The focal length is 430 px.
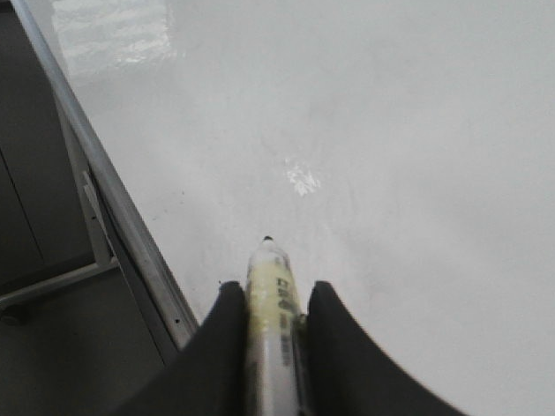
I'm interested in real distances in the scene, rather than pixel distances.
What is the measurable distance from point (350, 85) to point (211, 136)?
0.117m

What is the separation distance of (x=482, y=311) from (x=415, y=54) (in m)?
0.147

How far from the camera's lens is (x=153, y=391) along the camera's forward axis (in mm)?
68

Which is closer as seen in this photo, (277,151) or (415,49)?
(415,49)

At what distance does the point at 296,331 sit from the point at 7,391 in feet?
4.328

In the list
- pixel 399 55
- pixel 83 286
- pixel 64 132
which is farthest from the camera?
pixel 83 286

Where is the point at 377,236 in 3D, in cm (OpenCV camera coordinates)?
(5.5, 1.6, 23.9)

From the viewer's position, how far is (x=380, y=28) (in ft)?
0.884

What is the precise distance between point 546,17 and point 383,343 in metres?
0.184

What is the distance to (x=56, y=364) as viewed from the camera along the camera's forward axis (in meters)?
1.157

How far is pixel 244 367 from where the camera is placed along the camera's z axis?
3.50 inches

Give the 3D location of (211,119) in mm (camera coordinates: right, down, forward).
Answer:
(-52, -70, 338)

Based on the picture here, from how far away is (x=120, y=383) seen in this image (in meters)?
1.097

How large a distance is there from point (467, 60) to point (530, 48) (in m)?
0.030

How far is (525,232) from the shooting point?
200 mm

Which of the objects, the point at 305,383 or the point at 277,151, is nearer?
the point at 305,383

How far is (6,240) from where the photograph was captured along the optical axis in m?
1.139

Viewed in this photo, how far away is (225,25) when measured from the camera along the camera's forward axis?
1.165 ft

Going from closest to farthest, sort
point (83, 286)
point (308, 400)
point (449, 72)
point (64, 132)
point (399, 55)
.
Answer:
point (308, 400) → point (449, 72) → point (399, 55) → point (64, 132) → point (83, 286)

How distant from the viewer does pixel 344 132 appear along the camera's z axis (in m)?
0.268

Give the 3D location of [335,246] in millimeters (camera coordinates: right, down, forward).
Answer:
(34, 22, 252)

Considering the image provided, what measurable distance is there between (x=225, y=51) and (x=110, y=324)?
40.76 inches

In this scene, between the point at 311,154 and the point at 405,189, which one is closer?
the point at 405,189
